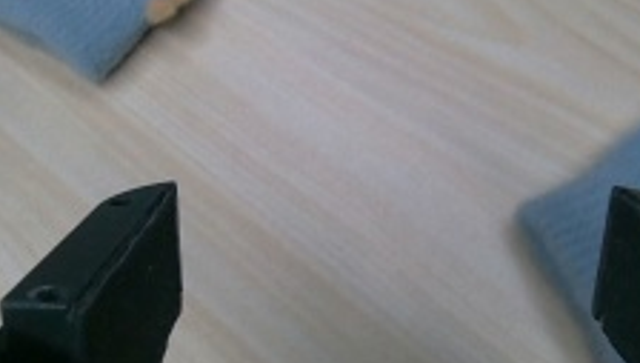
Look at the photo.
[request] What's the distance from my viewpoint to the surface at (132, 224)? Round it.
[reply] about 0.08 metres
[request] Find the distance between the surface at (350, 58) and the surface at (387, 155). Round it.
[reply] about 0.04 metres
[request] How far away does the surface at (298, 110) sit from the point where this was shot? Round it.
[reply] about 0.20 metres
[request] The surface at (215, 1) or the surface at (387, 155): which one is farther away from the camera?
[reply] the surface at (215, 1)
[request] Is the surface at (350, 58) less than 0.1 metres out from the lens?
[reply] no
[request] How far would I have to move to get from the surface at (298, 110) to the surface at (215, 1) in a straight line? Round it.
[reply] about 0.06 metres
[request] How much distance separates the camera from the surface at (587, 170)? Round it.
[reply] about 0.18 metres
